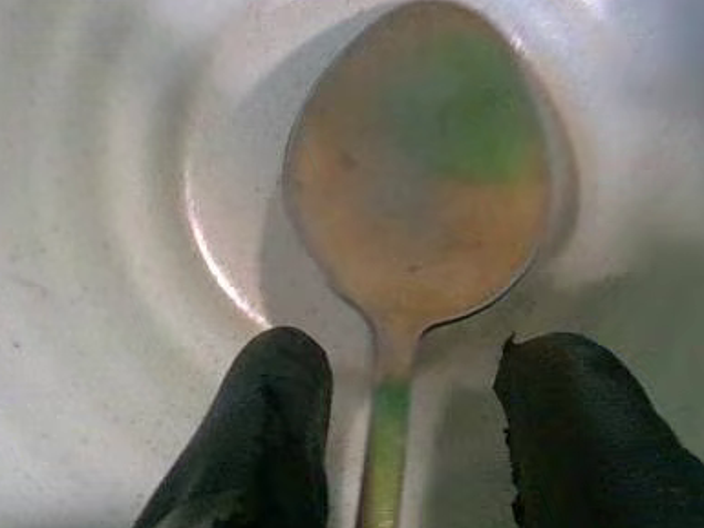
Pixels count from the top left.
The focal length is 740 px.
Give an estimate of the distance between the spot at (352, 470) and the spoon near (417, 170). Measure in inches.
approx. 1.9 in

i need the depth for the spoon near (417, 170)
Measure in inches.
approx. 4.6 in

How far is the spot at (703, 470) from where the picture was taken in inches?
approx. 2.7 in

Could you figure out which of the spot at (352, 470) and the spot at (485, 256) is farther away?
the spot at (485, 256)

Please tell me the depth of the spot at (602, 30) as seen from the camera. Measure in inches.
approx. 5.1 in

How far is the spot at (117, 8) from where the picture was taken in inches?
approx. 4.8 in

